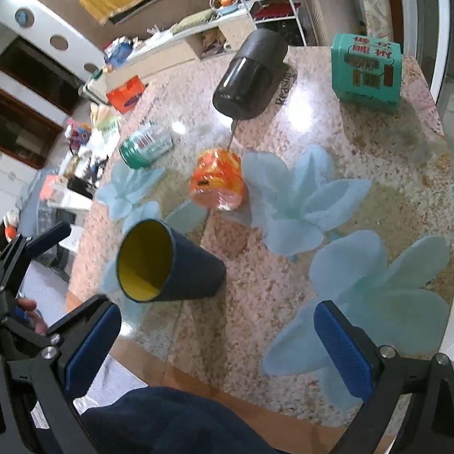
Does a tool sliding straight from the black cylinder @ x=242, y=95 to the cup @ x=159, y=265 move toward the image's left edge? Answer: Yes.
If one person said the cup @ x=159, y=265 is left of the black cylinder @ x=242, y=95 and another said the black cylinder @ x=242, y=95 is left of the cup @ x=159, y=265, which claim would be right, the second claim or the first claim? Answer: The first claim.
